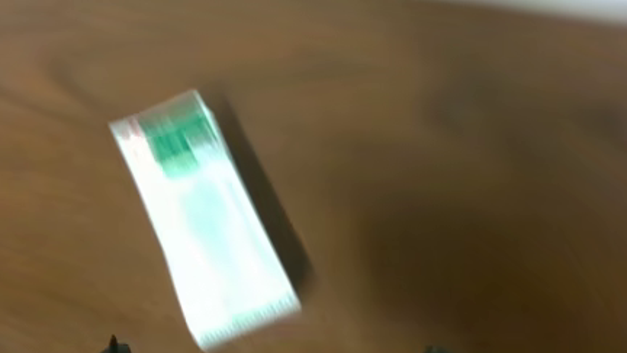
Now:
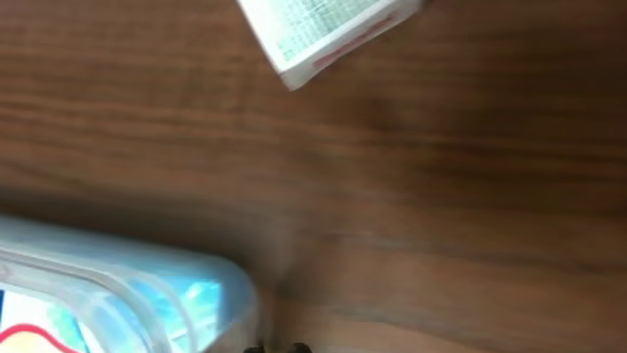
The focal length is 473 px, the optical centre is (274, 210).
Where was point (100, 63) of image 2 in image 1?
[64, 299]
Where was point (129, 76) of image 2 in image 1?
[85, 314]
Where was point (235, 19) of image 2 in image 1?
[175, 288]
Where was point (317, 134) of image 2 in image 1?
out of view
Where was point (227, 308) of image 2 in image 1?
out of view
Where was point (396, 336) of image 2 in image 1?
out of view
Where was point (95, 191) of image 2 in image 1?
out of view
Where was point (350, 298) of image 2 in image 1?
out of view
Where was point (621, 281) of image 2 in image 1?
out of view
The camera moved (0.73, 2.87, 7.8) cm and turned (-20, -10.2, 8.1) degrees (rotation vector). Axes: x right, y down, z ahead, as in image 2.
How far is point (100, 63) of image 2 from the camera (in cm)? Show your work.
In image 1: (64, 299)
Lens distortion: small
With the camera's turn undone = (64, 299) rotated by (20, 10.2, -8.1) degrees = (163, 153)
Disparity in y = 153 - 63 = 90 px
Pixels from centre = 153 - 210 = -57 px
Depth = (focal length * move down - pixels from centre * move ahead) / disparity = (473 * 2.87 - (-57) * 7.8) / 90 = (1357.51 - (-444.6)) / 90 = 1802.11 / 90 = 20.0 cm
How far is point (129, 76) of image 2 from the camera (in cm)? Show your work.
In image 1: (85, 314)
Lens distortion: small
With the camera's turn undone = (85, 314) rotated by (20, 10.2, -8.1) degrees = (184, 164)
Disparity in y = 164 - 76 = 88 px
Pixels from centre = 164 - 210 = -46 px
Depth = (focal length * move down - pixels from centre * move ahead) / disparity = (473 * 2.87 - (-46) * 7.8) / 88 = (1357.51 - (-358.8)) / 88 = 1716.31 / 88 = 19.5 cm
